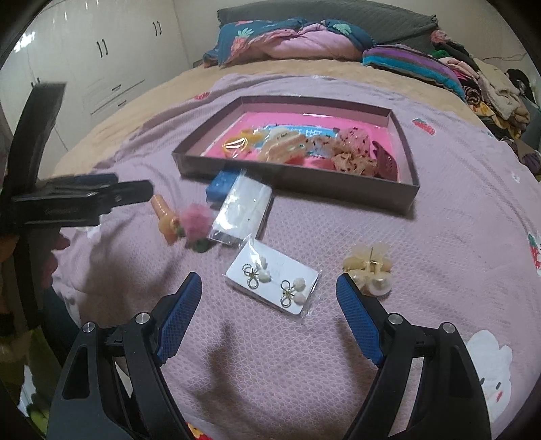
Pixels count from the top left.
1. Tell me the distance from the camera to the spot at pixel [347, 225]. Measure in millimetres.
189 mm
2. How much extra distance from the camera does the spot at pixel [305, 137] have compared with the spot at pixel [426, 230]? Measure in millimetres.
67 mm
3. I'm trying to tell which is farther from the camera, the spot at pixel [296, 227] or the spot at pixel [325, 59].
the spot at pixel [325, 59]
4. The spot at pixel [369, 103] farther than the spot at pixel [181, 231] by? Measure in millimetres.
174 mm
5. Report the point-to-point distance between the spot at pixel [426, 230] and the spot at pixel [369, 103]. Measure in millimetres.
358 mm
